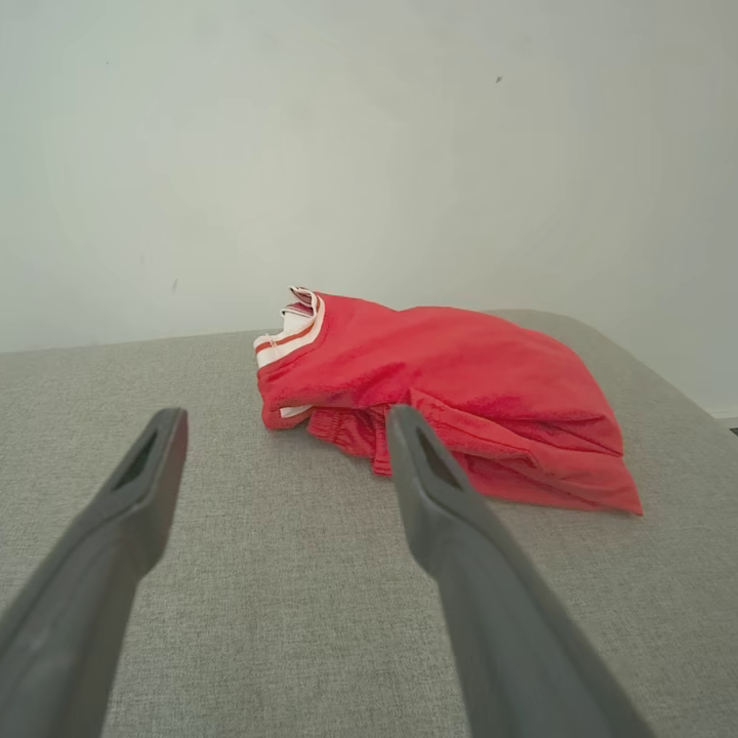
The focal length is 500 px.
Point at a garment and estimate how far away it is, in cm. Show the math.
Pixel: (458, 395)
Edges: (255, 359), (620, 431)
Apparent size = √((620 - 255)² + (431 - 359)²) = 372 px
Physical size ≈ 20.2 cm
Depth = focal length · physical size / apparent size = 500 · 20.2 / 372 = 27.2 cm
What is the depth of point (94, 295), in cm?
60.3
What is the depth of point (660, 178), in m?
0.569
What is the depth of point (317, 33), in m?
0.484
